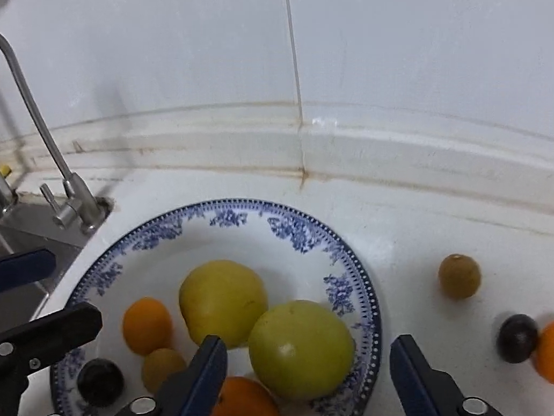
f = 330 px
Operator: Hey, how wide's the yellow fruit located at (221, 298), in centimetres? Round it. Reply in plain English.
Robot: The physical width of the yellow fruit located at (221, 298) comes out to 5 centimetres.
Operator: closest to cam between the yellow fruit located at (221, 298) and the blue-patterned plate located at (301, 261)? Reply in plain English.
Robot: Looking at the yellow fruit located at (221, 298) and the blue-patterned plate located at (301, 261), what sits nearer the lens is the yellow fruit.
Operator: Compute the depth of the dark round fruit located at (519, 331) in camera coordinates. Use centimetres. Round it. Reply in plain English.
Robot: The depth of the dark round fruit located at (519, 331) is 15 centimetres.
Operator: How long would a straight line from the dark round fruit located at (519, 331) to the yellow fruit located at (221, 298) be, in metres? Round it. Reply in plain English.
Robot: The real-world distance between the dark round fruit located at (519, 331) and the yellow fruit located at (221, 298) is approximately 0.16 metres.
